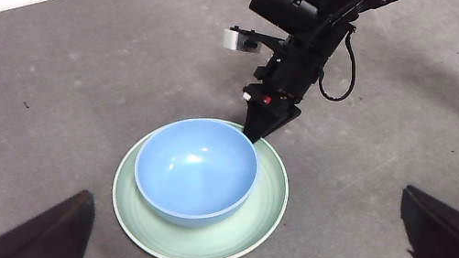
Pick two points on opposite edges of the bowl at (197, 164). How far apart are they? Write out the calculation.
Actual size ≈ 13.6 cm
Opposite edges: (155, 211), (237, 129)
Size in pixels = √((237 - 155)² + (211 - 129)²) = 116 px
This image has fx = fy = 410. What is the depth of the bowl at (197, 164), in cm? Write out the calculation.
Distance = focal length × actual size / size in pixels = 410 × 13.6 / 116 = 48.1 cm
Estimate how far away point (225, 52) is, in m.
0.720
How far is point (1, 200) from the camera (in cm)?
47.8
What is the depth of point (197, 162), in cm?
50.7
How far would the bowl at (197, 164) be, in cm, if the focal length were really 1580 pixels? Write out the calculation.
Distance = focal length × actual size / size in pixels = 1580 × 13.6 / 116 = 185.2 cm
